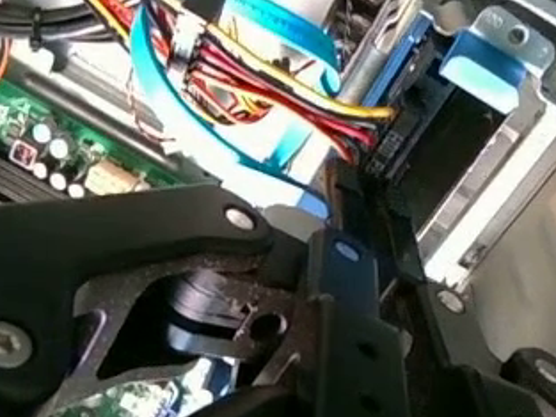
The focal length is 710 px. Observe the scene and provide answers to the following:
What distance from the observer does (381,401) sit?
0.084 m

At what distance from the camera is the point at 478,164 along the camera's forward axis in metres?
0.154

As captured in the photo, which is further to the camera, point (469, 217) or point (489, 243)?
point (489, 243)

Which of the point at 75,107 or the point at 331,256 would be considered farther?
the point at 75,107

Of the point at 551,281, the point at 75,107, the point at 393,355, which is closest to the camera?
the point at 393,355

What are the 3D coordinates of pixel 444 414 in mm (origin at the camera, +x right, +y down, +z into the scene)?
(25, 30, 100)

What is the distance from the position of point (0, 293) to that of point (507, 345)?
0.212 m

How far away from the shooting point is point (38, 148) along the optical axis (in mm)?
321

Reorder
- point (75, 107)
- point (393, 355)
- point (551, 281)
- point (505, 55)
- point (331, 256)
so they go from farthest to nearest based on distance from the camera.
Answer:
1. point (75, 107)
2. point (551, 281)
3. point (505, 55)
4. point (331, 256)
5. point (393, 355)

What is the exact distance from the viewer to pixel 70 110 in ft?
1.056

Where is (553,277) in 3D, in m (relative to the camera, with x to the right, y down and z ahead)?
(0.099, 0.025, 0.246)

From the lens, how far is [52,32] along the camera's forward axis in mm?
262

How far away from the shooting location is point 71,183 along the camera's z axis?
318 millimetres

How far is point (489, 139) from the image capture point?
0.496 feet

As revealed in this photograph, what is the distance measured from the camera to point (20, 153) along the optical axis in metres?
0.319

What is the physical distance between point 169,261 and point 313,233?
0.034 m

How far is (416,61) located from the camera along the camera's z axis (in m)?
0.150

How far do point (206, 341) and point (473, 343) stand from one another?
4.6 centimetres

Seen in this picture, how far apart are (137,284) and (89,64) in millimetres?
238

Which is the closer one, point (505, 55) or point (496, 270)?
point (505, 55)

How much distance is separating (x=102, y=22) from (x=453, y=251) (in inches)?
5.58

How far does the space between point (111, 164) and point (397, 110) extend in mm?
195

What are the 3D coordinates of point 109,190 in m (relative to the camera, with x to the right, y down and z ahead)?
(-0.074, -0.007, 0.317)
